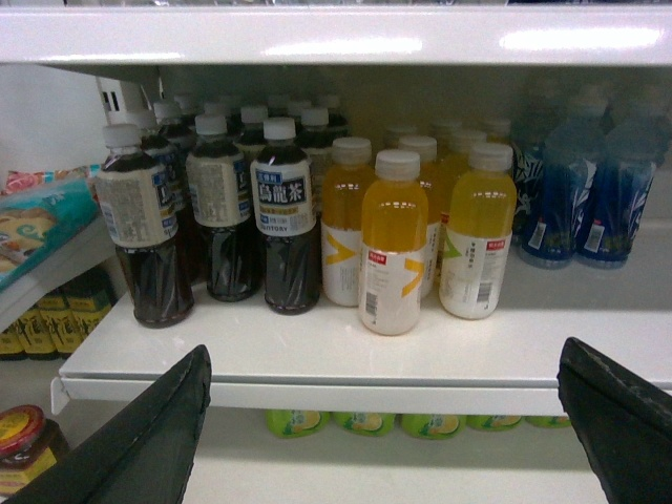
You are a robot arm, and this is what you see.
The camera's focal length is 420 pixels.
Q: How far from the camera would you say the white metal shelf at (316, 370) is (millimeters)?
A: 403 mm.
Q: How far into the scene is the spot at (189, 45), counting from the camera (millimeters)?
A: 246 mm.
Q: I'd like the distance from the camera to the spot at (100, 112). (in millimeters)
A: 622 mm.
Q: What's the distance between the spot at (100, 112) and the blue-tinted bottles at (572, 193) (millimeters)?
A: 675 mm.
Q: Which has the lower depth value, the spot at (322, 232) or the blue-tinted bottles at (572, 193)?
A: The spot at (322, 232).
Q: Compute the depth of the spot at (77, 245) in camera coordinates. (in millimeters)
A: 529 mm.
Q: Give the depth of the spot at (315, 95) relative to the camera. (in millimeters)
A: 595 mm.
